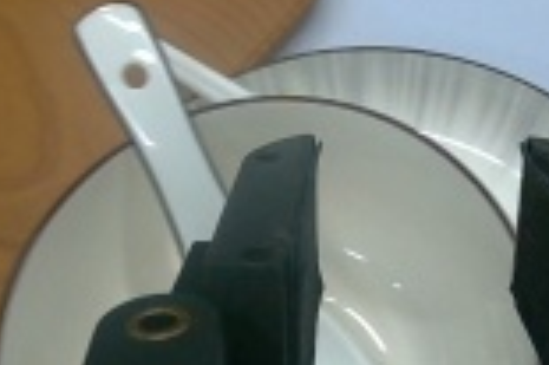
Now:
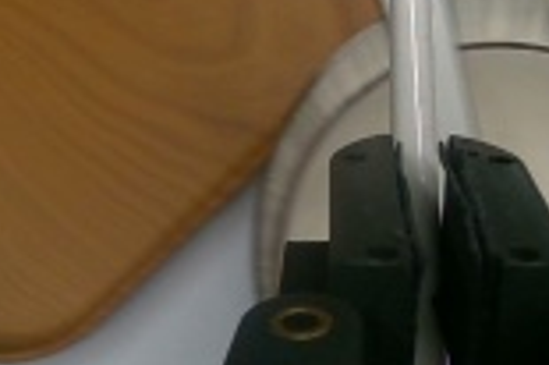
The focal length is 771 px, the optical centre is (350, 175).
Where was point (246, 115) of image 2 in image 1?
hidden
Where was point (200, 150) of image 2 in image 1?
[1, 278]
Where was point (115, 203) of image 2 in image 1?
out of view
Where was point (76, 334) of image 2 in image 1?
out of view
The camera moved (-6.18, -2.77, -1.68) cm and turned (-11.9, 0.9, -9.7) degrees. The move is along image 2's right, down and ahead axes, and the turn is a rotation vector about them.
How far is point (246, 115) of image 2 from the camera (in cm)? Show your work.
Same point in image 1: hidden, so can't triangulate
Depth by eye ~ 25.6 cm
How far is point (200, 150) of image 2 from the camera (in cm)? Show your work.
Same point in image 1: (1, 278)
Lens distortion: small
With the camera's turn undone = (1, 278) rotated by (11.9, -0.9, 9.7) degrees = (-13, 56)
Disparity in x = -13 - 200 = -213 px
Pixels from centre = -13 - 350 = -363 px
Depth = (focal length * move right - pixels from centre * move ahead) / disparity = (771 * (-6.18) - (-363) * (-1.68)) / (-213) = (-4764.78 - 609.84) / (-213) = -5374.62 / (-213) = 25.2 cm
